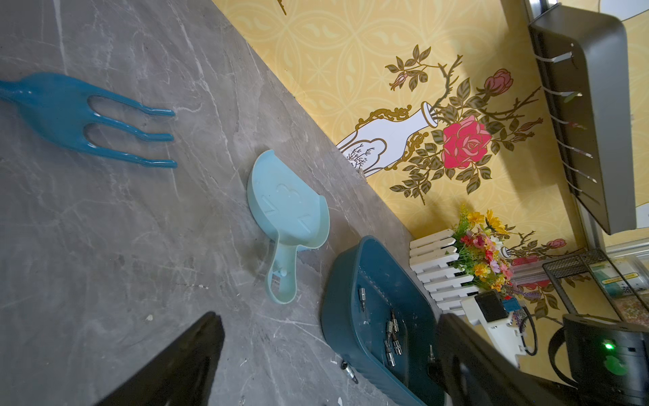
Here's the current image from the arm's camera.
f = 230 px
Operator: Is the light blue dustpan located on the left relative to the gripper in this image? Reply YES or NO.
Robot: YES.
Operator: Is the blue garden fork located on the left relative to the gripper in this image? Reply YES or NO.
Robot: YES.
Operator: Is the dark teal storage box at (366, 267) located on the left relative to the gripper in this image? Reply YES or NO.
Robot: NO.
Operator: how far in front of the tool tip is the light blue dustpan, along the approach
Report lengths in m.
Robot: Looks like 0.232 m.
Operator: What's the camera depth reading for the blue garden fork? Report lengths in m.
Robot: Close to 0.184 m.
Operator: Tell me whether the blue garden fork is above or below the gripper axis in the wrist view, and how far. Report lengths in m.
Robot: Roughly 0.073 m up.
Operator: how far ahead of the gripper tips is the dark teal storage box along its axis
Report lengths in m.
Robot: 0.248 m ahead.
